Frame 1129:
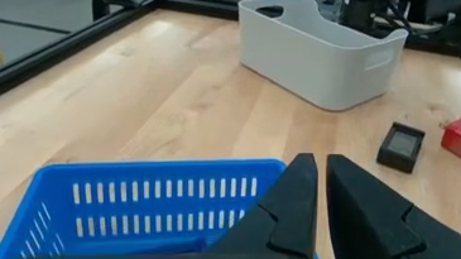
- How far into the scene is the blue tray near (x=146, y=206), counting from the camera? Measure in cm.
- ~28.9cm
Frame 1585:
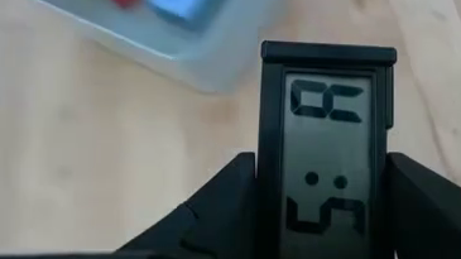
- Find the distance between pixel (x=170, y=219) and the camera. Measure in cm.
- ~7.3cm
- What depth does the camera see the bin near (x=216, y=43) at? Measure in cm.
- ~26.7cm
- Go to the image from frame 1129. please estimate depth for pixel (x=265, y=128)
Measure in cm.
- ~43.0cm
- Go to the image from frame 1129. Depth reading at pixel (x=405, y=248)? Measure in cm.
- ~5.9cm
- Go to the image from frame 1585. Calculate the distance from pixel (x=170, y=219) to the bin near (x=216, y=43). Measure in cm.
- ~20.6cm
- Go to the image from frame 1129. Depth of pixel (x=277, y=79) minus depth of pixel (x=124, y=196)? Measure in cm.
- ~22.3cm
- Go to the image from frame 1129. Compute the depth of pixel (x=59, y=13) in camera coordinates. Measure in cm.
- ~328.8cm
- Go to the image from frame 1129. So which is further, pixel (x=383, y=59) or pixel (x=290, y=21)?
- pixel (x=290, y=21)
